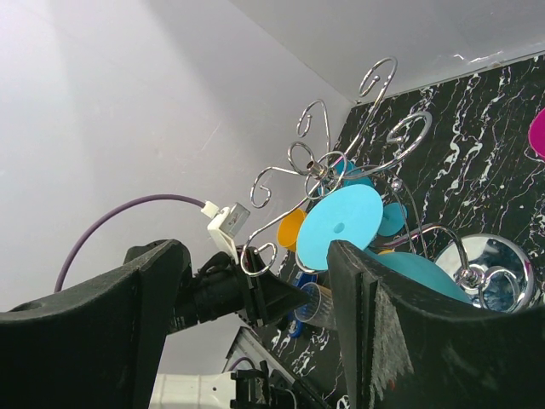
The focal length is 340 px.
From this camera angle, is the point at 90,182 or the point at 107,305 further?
the point at 90,182

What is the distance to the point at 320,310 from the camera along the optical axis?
459 mm

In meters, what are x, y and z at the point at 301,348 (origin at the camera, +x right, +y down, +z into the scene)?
(0.061, 0.300, 0.711)

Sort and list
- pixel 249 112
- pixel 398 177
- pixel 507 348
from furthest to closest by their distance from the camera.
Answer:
pixel 249 112
pixel 398 177
pixel 507 348

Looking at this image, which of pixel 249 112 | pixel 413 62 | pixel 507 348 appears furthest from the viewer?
pixel 249 112

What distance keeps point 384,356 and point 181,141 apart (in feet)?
2.61

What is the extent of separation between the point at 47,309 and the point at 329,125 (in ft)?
3.26

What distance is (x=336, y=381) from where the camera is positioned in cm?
60.1

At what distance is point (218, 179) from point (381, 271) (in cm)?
78.4

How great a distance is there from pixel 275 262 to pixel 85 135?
56.7 centimetres

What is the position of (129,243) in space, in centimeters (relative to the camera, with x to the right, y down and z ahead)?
(-33.6, 8.3, 77.9)

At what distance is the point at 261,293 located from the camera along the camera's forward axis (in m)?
0.42

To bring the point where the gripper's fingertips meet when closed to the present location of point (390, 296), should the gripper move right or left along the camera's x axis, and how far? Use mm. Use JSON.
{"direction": "right", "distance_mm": 36}

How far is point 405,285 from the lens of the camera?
91mm

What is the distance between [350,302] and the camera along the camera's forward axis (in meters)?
0.11

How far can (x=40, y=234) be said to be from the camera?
2.287ft

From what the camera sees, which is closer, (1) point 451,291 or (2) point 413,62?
(1) point 451,291

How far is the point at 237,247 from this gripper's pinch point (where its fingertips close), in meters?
0.28

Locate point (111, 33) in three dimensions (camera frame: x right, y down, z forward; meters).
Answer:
(-0.351, -0.379, 0.722)

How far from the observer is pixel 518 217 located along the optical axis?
47.8 centimetres

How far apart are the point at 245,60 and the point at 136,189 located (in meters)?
0.43

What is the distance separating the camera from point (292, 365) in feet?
2.33

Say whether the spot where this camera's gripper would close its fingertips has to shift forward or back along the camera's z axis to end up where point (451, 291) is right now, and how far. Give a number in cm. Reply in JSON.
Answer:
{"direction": "forward", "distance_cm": 12.8}

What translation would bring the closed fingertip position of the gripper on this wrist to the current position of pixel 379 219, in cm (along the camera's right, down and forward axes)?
(7.9, -0.9, 7.4)

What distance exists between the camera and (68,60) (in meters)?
0.69

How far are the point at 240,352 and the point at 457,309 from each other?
35.80 inches

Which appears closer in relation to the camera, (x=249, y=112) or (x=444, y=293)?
(x=444, y=293)
